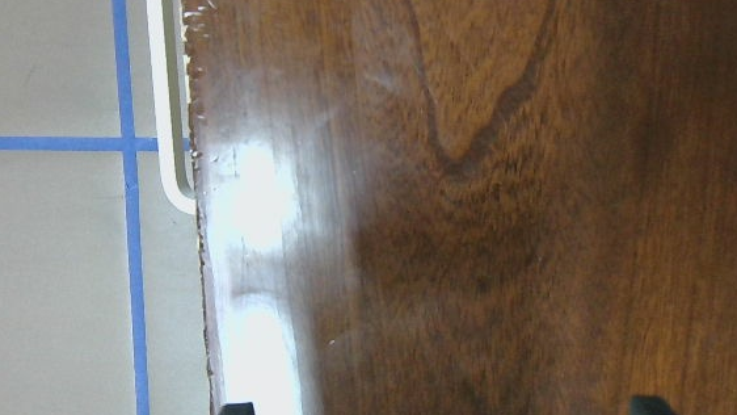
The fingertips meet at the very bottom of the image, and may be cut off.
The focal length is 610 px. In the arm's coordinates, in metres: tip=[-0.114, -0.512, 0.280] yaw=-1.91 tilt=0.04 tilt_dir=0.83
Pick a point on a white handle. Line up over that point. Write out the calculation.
White handle: pixel (167, 126)
Going straight down, the gripper lands at: (430, 322)
Offset right in the image: about -0.122 m
Offset up in the image: about 0.078 m
Image right, in the arm's axes = (cos(yaw), sin(yaw)) = (cos(-1.91), sin(-1.91)) = (-0.333, -0.943)
Image up, in the arm's axes = (-sin(yaw), cos(yaw)) = (0.943, -0.333)
Move = offset right * image right + offset up * image up = -0.122 * (-0.333, -0.943) + 0.078 * (0.943, -0.333) = (0.114, 0.089) m
Target = tip + move = (-0.114, -0.512) + (0.114, 0.089) = (0.000, -0.423) m
Length of the move = sqrt(0.114^2 + 0.089^2) = 0.145 m
Lined up before the move (within 0.02 m)? 0.145 >= 0.02, so no
